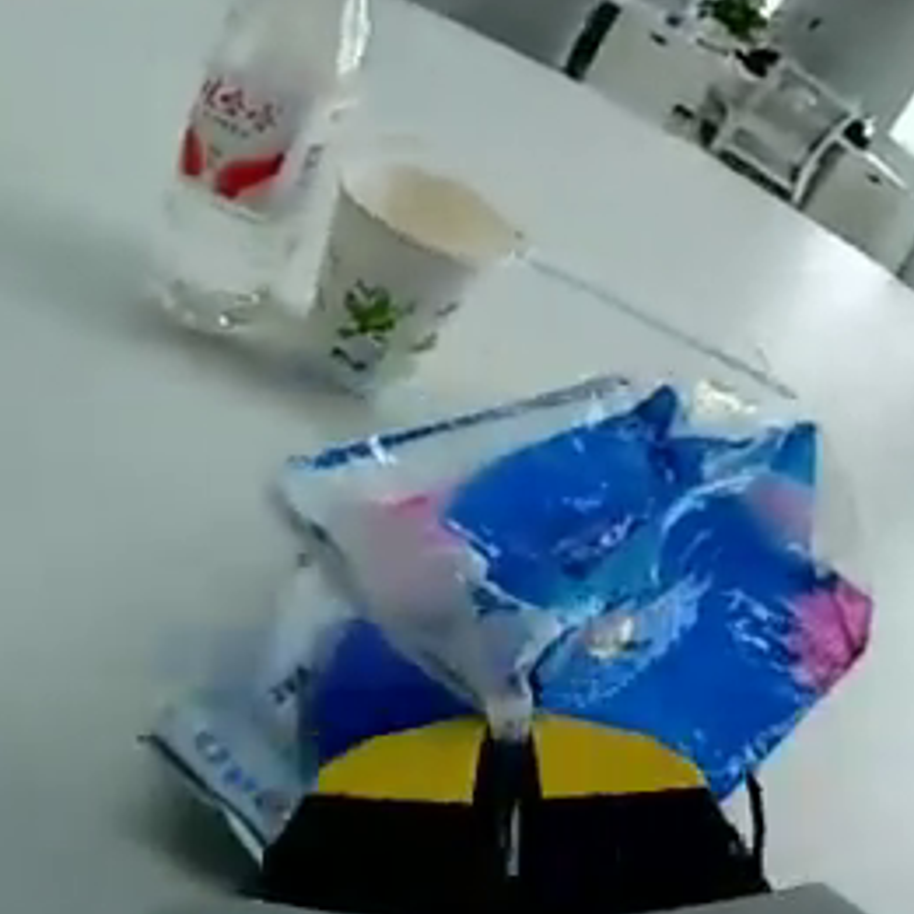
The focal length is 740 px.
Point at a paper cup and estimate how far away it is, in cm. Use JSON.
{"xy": [411, 243], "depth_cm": 25.3}
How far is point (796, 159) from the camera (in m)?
3.08
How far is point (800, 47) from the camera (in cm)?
516.6
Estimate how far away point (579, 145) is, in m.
0.72
